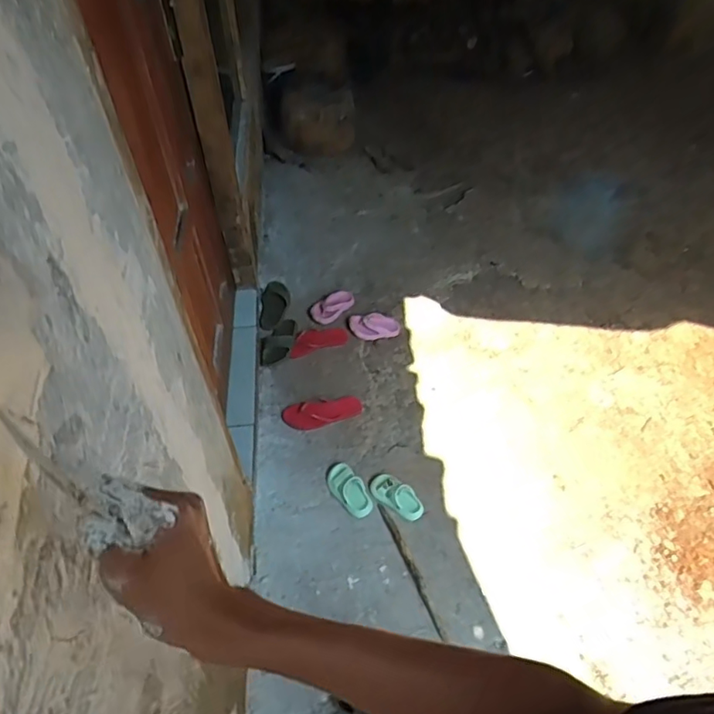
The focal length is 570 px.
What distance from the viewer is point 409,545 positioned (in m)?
1.567

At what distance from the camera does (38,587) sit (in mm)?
474

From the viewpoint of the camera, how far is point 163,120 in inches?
52.89

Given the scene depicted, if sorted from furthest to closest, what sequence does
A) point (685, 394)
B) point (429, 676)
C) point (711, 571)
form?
point (685, 394)
point (711, 571)
point (429, 676)

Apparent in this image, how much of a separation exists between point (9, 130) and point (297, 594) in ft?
4.235

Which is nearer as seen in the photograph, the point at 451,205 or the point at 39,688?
the point at 39,688

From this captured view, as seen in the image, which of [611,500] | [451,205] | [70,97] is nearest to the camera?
[70,97]

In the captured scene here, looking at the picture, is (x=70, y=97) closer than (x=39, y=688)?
No

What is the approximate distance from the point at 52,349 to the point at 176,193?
0.993m

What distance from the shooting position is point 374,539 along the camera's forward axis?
159.3 centimetres

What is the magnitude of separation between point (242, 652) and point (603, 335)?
7.005 ft

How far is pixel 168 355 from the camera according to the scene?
0.881m

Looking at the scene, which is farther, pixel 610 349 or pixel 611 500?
pixel 610 349

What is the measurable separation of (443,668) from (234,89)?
2339mm

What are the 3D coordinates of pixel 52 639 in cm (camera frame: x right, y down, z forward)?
(-26.0, 24.2, 48.9)

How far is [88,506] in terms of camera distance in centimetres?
34.7

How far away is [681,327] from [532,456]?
89.1 centimetres

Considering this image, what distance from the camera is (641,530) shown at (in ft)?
5.390

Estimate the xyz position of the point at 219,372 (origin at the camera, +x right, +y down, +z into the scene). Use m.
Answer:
(-0.410, 0.045, 1.708)

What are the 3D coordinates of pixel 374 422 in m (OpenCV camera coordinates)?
(0.056, 0.209, 1.827)

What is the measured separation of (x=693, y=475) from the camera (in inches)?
70.32

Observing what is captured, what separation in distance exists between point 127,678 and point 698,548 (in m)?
1.555

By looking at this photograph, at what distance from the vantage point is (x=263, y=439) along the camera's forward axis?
1726 millimetres
